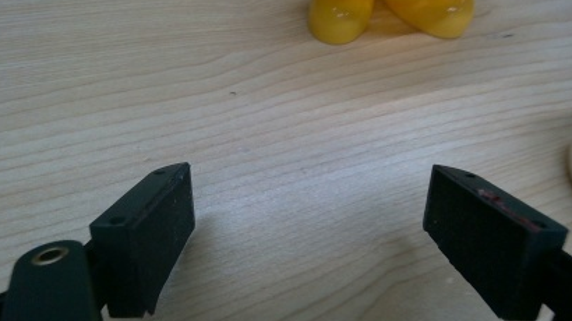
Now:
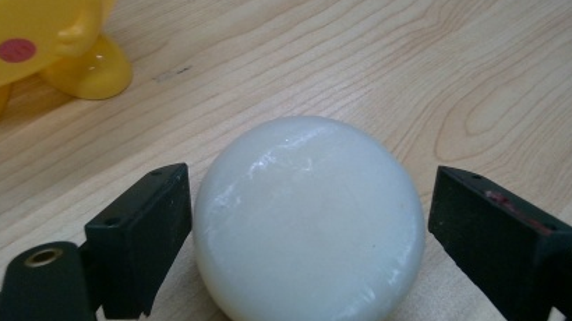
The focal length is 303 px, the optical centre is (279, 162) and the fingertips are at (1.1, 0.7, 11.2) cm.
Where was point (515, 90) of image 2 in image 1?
out of view
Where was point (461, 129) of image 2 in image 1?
out of view
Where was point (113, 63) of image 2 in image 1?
[468, 10]
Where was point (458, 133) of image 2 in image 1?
out of view
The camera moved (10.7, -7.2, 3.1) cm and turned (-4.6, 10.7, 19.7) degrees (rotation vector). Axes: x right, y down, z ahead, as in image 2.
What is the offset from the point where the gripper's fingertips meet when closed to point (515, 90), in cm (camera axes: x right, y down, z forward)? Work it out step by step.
Same point in image 1: out of view, so can't triangulate
Depth ≈ 14.9 cm
Right of the camera ≈ 11.8 cm
Down from the camera ≈ -3.6 cm
From the fingertips = (right, down, depth) − fingertips = (11.8, -3.6, 14.9) − (1.1, 0.7, 11.2) = (10.7, -4.3, 3.7) cm
Between the fingers? no
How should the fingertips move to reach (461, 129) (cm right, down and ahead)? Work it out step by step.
Same point in image 1: out of view, so can't triangulate
Depth ≈ 13.7 cm
Right of the camera = (x − centre x) × depth ÷ focal length = (461 − 279) × 13.7 ÷ 303 = 8.2 cm
Down from the camera = (y − centre y) × depth ÷ focal length = (129 − 162) × 13.7 ÷ 303 = -1.5 cm
From the fingertips = (right, down, depth) − fingertips = (8.2, -1.5, 13.7) − (1.1, 0.7, 11.2) = (7.1, -2.2, 2.5) cm
Between the fingers? no
